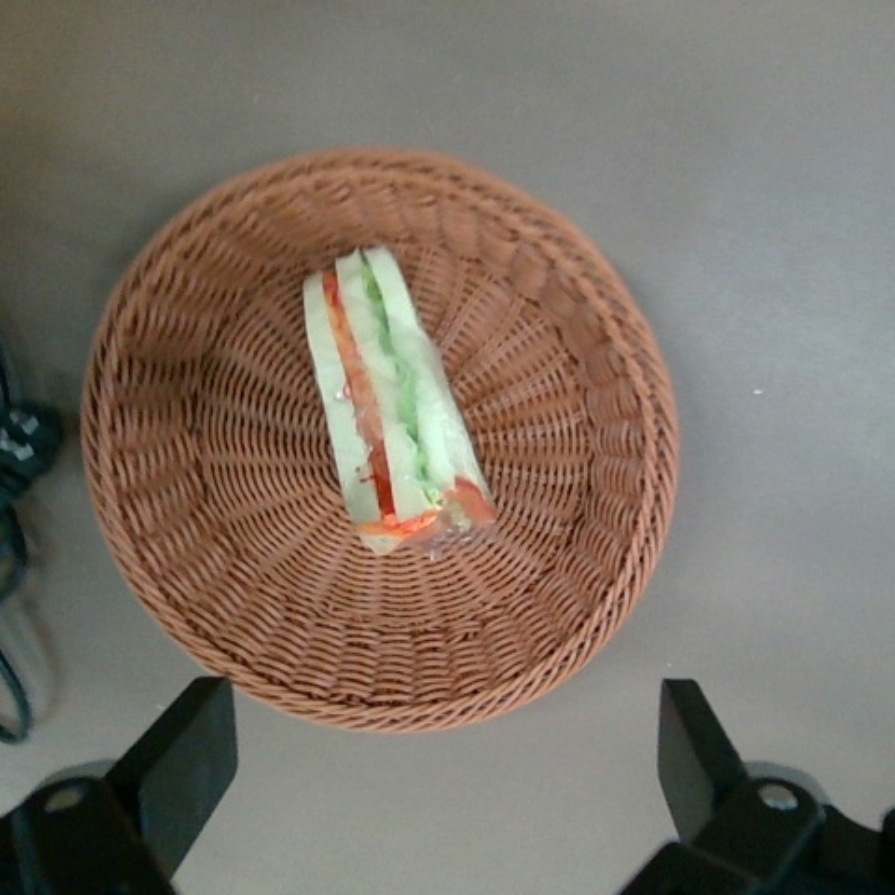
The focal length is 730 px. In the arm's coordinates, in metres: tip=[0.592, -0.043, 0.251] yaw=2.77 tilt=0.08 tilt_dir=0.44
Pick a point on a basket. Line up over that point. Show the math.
Basket: pixel (537, 618)
Going straight down, the gripper lands at: (503, 462)
Error right in the image ≈ 0.018 m
Error up in the image ≈ -0.085 m
Image right, in the arm's axes = (cos(yaw), sin(yaw)) = (cos(2.77), sin(2.77)) = (-0.932, 0.363)
Image up, in the arm's axes = (-sin(yaw), cos(yaw)) = (-0.363, -0.932)
Move = error right × image right + error up × image up = 0.018 × (-0.932, 0.363) + (-0.085) × (-0.363, -0.932) = (0.014, 0.086) m
New position = tip + move = (0.592, -0.043) + (0.014, 0.086) = (0.606, 0.043) m
Distance to move = √(0.014² + 0.086²) = 0.087 m
Lined up to begin with (within 0.02 m)? 0.087 ≥ 0.02, so no
